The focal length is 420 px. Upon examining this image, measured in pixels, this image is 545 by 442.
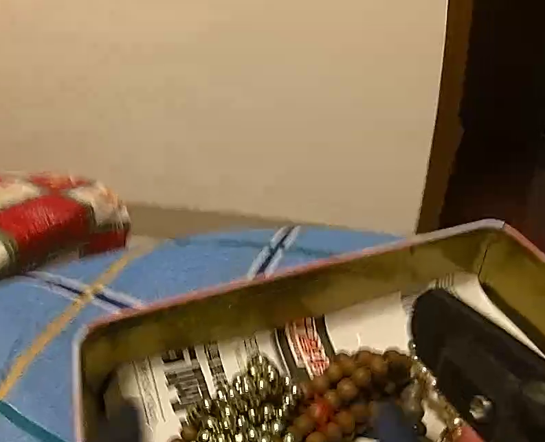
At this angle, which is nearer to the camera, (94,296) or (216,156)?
(94,296)

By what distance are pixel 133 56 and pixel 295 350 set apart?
122.0 centimetres

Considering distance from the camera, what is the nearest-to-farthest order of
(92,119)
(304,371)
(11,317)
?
1. (304,371)
2. (11,317)
3. (92,119)

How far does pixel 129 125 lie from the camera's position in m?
1.29

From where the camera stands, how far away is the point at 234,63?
3.742 feet

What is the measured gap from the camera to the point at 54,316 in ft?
0.64

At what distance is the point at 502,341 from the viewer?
0.260ft

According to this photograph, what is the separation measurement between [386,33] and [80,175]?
3.639 feet

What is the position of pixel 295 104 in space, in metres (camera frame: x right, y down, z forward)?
(0.065, -0.332, 1.171)

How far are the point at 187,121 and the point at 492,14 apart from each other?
208.9 cm

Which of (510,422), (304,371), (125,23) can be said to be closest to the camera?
(510,422)

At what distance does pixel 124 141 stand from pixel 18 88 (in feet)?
1.56

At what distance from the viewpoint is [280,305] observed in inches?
6.95

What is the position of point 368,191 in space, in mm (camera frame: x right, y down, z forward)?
(289, -95, 1259)

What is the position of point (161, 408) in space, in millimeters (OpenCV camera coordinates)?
(-45, 74, 153)

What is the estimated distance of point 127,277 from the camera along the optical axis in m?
0.23

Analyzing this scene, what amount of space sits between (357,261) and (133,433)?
117 mm

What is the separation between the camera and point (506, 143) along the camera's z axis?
8.332ft

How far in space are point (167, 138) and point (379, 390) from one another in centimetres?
125.3

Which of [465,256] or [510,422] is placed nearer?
[510,422]

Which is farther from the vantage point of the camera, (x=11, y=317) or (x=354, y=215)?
(x=354, y=215)

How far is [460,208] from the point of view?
5.712 ft

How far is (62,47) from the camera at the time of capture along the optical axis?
46.49 inches
